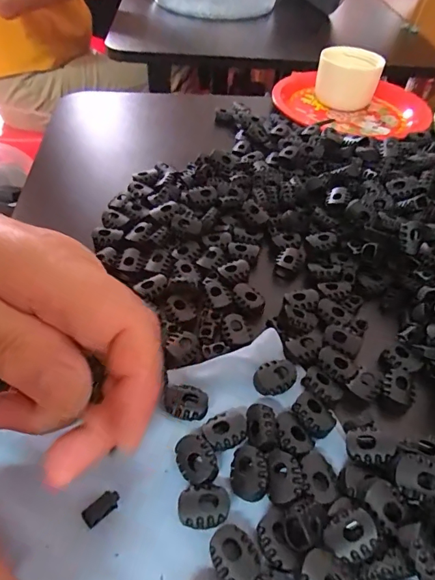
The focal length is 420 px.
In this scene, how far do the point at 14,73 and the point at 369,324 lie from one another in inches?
35.37

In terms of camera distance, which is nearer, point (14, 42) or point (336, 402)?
point (336, 402)

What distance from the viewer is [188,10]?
2.259ft

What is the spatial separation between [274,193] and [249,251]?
6.4 centimetres

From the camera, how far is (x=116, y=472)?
0.192 metres

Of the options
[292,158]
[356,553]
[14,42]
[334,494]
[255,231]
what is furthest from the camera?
[14,42]

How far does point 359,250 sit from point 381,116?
26.8 cm

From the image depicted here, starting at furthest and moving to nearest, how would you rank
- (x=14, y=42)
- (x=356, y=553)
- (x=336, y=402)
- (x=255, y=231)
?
1. (x=14, y=42)
2. (x=255, y=231)
3. (x=336, y=402)
4. (x=356, y=553)

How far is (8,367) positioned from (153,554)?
3.89 inches

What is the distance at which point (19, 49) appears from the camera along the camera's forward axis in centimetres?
81.5

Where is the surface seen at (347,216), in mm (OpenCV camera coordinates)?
(91, -51, 296)

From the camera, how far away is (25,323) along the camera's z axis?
13.9 cm

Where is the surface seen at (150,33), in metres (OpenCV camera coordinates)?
(-0.119, -0.453, 0.748)

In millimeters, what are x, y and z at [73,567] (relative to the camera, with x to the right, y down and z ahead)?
(-56, 108, 165)

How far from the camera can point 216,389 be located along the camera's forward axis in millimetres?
221

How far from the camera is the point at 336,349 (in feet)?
0.779

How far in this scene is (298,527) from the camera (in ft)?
0.558

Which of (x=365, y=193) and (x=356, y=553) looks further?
(x=365, y=193)

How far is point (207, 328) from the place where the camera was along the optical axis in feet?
0.807

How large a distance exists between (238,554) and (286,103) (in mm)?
441

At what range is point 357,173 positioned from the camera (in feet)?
1.084

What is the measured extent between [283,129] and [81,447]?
0.340m

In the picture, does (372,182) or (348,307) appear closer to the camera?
(348,307)
